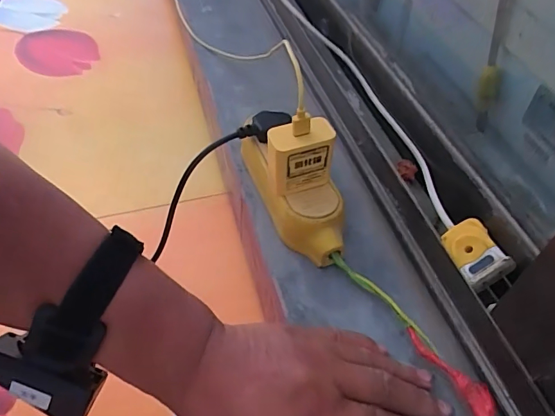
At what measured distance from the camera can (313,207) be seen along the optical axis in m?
0.37

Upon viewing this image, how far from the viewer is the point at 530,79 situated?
42.9 cm

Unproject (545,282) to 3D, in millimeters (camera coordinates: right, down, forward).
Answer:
(143, 39, 237)

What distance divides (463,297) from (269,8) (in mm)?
469

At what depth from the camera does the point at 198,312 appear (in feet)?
0.92

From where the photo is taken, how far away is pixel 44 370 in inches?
10.26

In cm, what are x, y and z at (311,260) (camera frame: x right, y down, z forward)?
(2.8, 4.3, 36.6)

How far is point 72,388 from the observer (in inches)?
10.31

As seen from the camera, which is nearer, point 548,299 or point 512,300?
point 548,299

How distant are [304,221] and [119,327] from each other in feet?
0.55

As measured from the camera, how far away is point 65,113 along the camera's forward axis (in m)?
0.64

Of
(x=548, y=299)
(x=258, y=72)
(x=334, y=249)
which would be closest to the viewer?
(x=548, y=299)

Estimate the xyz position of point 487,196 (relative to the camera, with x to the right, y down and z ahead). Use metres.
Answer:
(0.154, -0.009, 0.327)

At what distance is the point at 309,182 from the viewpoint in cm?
37.3

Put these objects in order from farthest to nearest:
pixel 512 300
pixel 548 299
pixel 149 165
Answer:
1. pixel 149 165
2. pixel 512 300
3. pixel 548 299

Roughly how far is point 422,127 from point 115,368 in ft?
0.97

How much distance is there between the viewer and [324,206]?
364mm

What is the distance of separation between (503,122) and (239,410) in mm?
391

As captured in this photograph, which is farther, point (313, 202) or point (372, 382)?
point (313, 202)

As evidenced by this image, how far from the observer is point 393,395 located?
11.05 inches

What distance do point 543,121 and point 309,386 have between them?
33.5cm

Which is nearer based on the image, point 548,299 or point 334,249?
point 548,299

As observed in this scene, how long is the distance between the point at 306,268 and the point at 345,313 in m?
0.05
